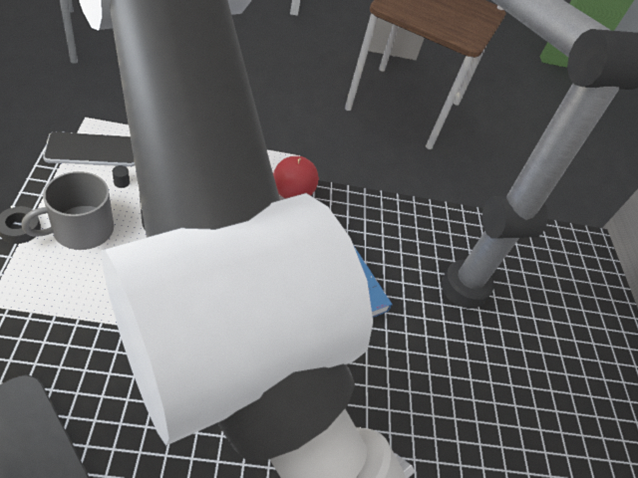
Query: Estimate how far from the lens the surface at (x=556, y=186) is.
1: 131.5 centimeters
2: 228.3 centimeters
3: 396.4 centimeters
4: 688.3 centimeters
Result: 2: 228.3 centimeters
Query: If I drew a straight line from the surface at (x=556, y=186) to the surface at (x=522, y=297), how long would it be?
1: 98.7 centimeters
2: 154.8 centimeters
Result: 2: 154.8 centimeters
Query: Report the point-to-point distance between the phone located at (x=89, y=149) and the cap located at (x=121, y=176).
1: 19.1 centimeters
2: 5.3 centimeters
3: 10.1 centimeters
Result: 3: 10.1 centimeters
